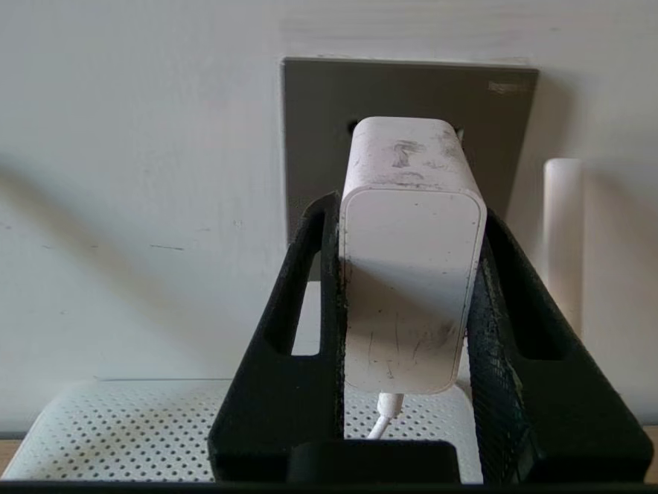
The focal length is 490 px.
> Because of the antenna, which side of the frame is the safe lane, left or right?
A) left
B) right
A
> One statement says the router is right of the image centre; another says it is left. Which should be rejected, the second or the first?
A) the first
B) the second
A
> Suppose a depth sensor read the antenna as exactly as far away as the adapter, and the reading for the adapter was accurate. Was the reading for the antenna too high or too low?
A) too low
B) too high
A
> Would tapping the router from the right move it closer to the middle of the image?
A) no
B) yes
A
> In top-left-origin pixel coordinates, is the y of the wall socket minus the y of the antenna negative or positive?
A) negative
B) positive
A
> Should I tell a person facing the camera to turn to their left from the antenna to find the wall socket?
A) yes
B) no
B
